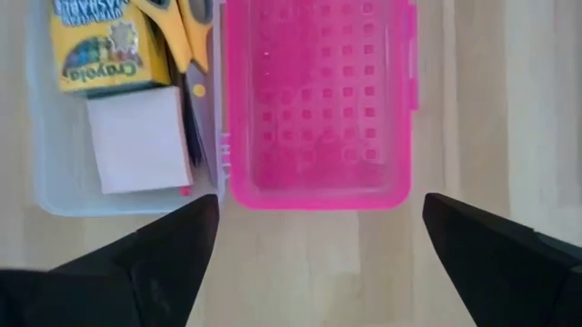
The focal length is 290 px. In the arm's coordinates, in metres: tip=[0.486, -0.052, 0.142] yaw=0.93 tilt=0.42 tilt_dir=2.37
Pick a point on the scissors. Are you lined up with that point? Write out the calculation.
Scissors: pixel (181, 33)
Where the gripper would land: (293, 194)
Gap right in the picture ≈ -0.085 m
Gap up in the picture ≈ 0.120 m
Picture right, in the arm's axes = (cos(yaw), sin(yaw)) = (cos(0.93), sin(0.93)) = (0.598, 0.802)
Picture up, in the arm's axes = (-sin(yaw), cos(yaw)) = (-0.802, 0.598)
Move = gap right · picture right + gap up · picture up = -0.085 · (0.598, 0.802) + 0.120 · (-0.802, 0.598) = (-0.147, 0.004) m
New position = tip + move = (0.486, -0.052) + (-0.147, 0.004) = (0.339, -0.048) m
Length of the move = √((-0.147)² + 0.004²) = 0.147 m
Lined up (within 0.02 m)? 0.147 ≥ 0.02, so no
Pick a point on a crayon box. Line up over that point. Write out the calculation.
Crayon box: pixel (100, 41)
Where the gripper would land: (293, 194)
Gap right in the picture ≈ -0.139 m
Gap up in the picture ≈ 0.109 m
Picture right, in the arm's axes = (cos(yaw), sin(yaw)) = (cos(0.93), sin(0.93)) = (0.598, 0.802)
Picture up, in the arm's axes = (-sin(yaw), cos(yaw)) = (-0.802, 0.598)
Move = gap right · picture right + gap up · picture up = -0.139 · (0.598, 0.802) + 0.109 · (-0.802, 0.598) = (-0.171, -0.046) m
New position = tip + move = (0.486, -0.052) + (-0.171, -0.046) = (0.315, -0.098) m
Length of the move = √((-0.171)² + (-0.046)²) = 0.177 m
Lined up already (within 0.02 m)? 0.177 ≥ 0.02, so no
